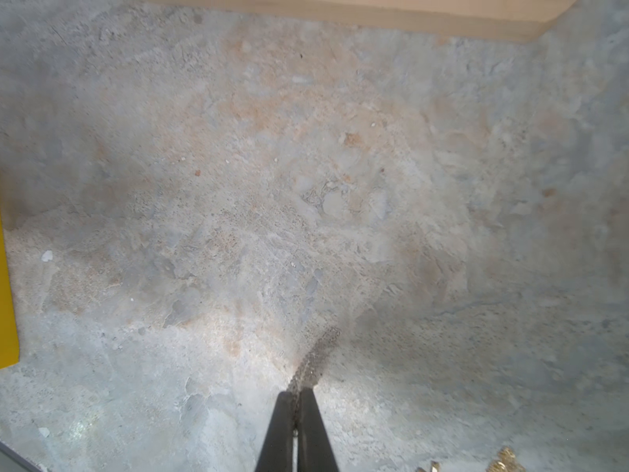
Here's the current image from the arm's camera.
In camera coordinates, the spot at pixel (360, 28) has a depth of one hundred forty-seven millimetres.
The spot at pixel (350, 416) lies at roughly one hundred forty-one millimetres from the camera.
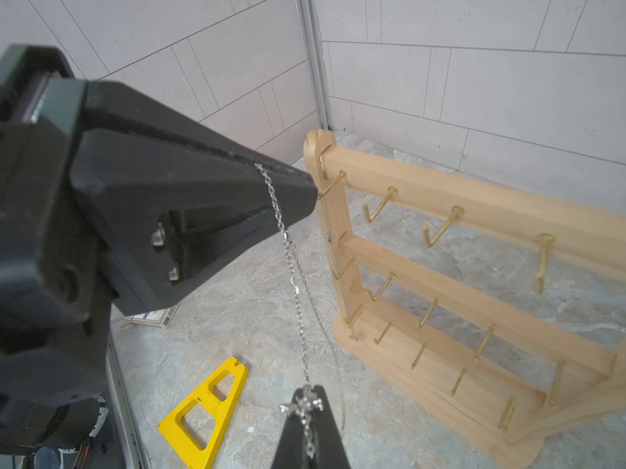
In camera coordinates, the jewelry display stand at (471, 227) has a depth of one hundred fifty-three millimetres.
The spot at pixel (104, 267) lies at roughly eighty millimetres from the camera.
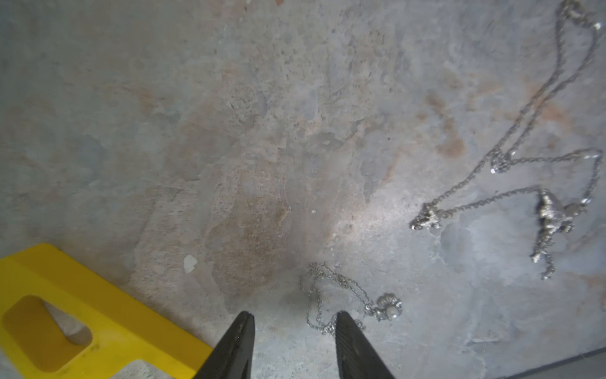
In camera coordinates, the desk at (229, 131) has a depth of ninety-three millimetres.
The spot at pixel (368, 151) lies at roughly ninety-six millimetres from the camera.
